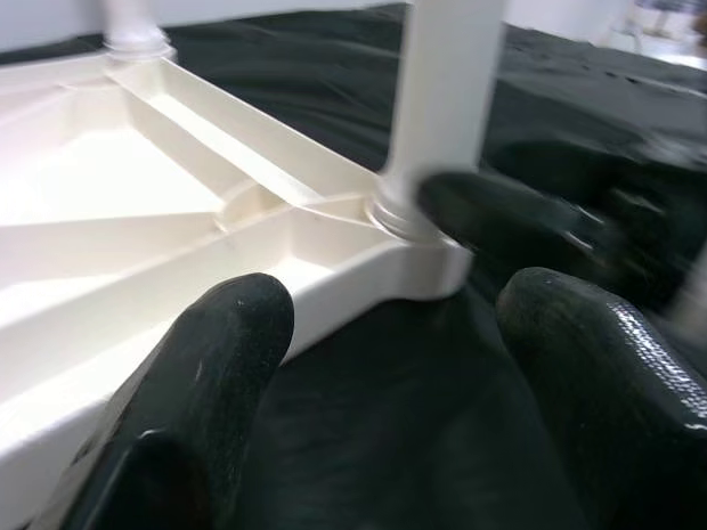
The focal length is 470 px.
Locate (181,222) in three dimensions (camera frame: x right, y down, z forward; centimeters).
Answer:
(-7.4, -1.8, 20.2)

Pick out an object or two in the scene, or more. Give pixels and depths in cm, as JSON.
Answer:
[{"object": "corner socket", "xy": [411, 253], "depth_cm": 20.2}]

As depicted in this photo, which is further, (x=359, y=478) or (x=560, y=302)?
(x=359, y=478)

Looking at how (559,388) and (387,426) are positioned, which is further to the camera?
(387,426)

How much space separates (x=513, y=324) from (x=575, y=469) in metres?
0.029

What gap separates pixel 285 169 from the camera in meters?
0.281

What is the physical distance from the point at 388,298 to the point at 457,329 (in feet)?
0.115

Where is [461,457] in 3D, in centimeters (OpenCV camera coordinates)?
(3.7, 6.6, 15.8)

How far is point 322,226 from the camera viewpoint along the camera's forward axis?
209mm

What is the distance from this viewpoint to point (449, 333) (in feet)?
0.670

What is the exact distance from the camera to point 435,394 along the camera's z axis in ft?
0.585

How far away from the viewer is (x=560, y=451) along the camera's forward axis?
7.7 cm

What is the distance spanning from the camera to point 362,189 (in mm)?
232

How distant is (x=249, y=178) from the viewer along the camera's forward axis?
238mm

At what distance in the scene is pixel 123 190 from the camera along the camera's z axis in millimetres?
259

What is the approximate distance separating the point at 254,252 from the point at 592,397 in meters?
0.154

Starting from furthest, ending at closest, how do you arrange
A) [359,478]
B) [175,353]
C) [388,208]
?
[388,208] > [359,478] > [175,353]

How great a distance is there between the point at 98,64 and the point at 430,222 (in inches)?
12.00
